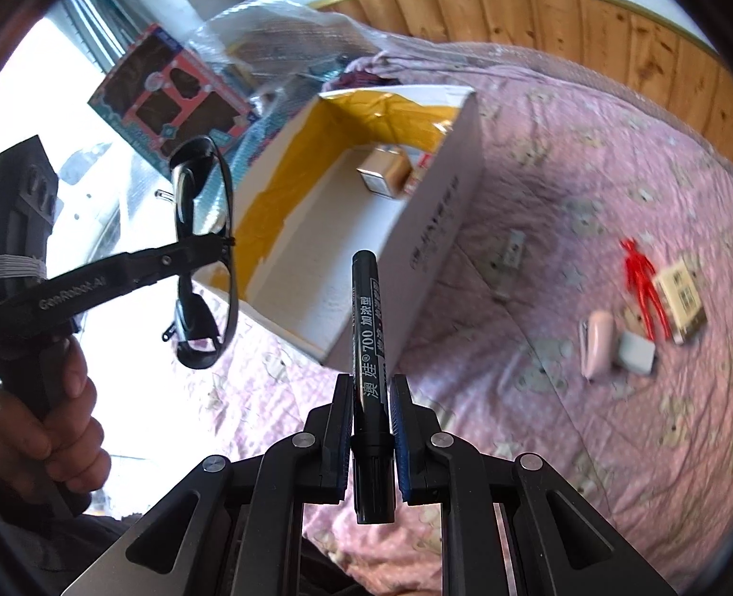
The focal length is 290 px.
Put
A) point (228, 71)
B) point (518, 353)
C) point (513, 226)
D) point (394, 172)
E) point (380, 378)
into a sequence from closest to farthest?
point (380, 378)
point (518, 353)
point (513, 226)
point (394, 172)
point (228, 71)

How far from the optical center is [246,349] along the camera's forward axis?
0.359 m

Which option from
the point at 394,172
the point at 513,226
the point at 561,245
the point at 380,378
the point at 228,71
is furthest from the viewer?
the point at 228,71

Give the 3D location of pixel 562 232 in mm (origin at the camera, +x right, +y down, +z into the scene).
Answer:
(216, -74, 267)

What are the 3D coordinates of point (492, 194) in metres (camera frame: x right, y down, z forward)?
(0.151, -0.126, 0.317)

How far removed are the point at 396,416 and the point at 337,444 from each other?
2.5 centimetres

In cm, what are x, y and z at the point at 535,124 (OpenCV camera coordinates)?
(25.9, -27.0, 33.9)

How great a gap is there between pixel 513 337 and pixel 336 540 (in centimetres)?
26.5

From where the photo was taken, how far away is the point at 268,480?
59mm

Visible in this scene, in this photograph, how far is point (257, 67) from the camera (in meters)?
0.579

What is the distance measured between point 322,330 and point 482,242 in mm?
202

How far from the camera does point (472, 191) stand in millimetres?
313

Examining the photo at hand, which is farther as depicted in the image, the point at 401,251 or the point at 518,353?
the point at 518,353

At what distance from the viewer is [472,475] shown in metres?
0.061

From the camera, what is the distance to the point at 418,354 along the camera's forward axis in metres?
0.278

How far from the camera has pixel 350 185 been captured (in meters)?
0.402

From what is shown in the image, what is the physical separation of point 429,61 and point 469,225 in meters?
0.453

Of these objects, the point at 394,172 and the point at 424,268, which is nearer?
the point at 424,268

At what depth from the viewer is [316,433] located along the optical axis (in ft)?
0.273

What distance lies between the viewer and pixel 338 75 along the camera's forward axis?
22.85 inches

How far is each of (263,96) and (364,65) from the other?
0.938ft

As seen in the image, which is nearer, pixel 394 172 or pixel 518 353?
pixel 518 353
